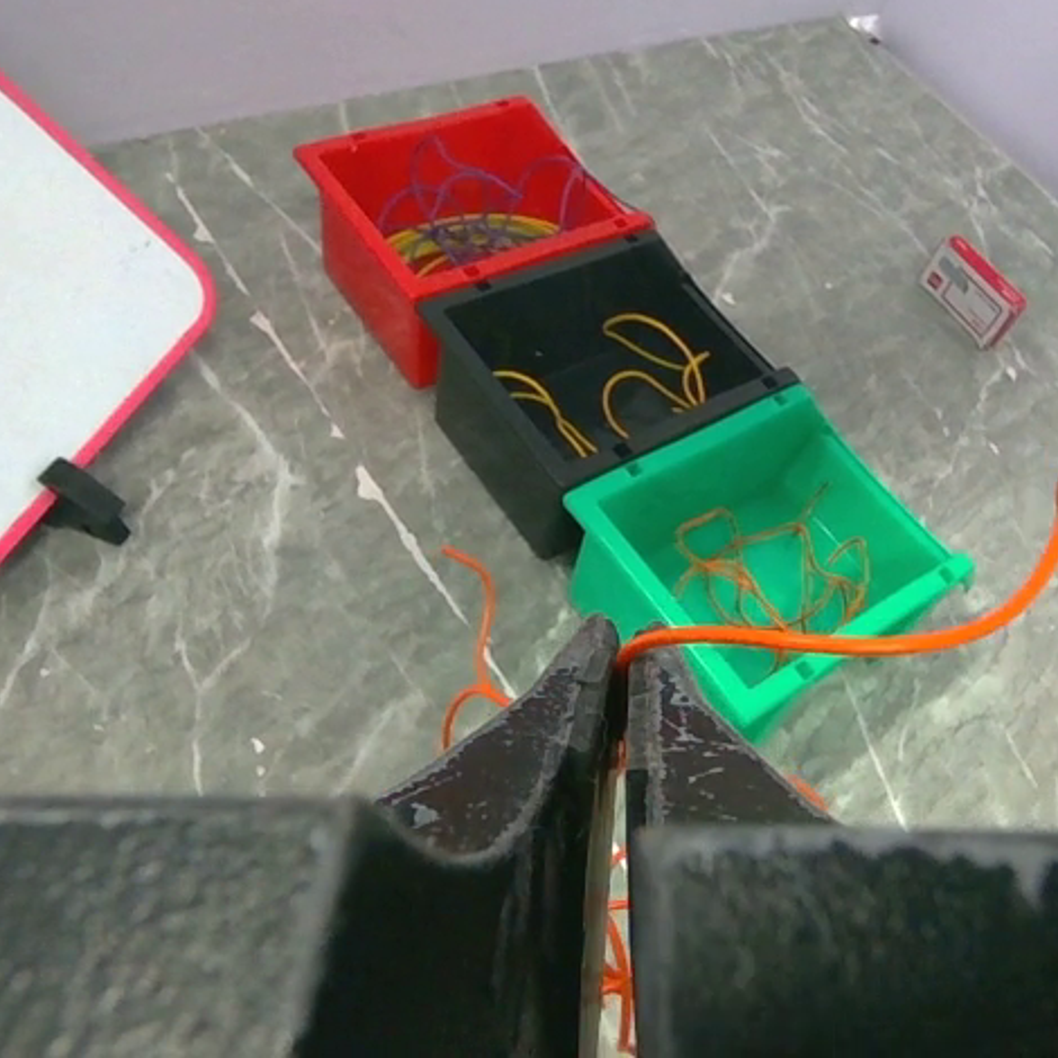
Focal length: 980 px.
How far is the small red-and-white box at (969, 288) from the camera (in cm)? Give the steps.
Physical size ≈ 7.4 cm
Opposite edges: (935, 254), (1011, 330)
Size in the image = √((1011 − 935)² + (330 − 254)²) = 107 px
Distance = focal length × physical size / size in the image = 980 × 7.4 / 107 = 67.8 cm
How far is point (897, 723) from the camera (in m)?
0.47
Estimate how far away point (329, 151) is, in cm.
48.6
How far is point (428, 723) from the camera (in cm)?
41.4
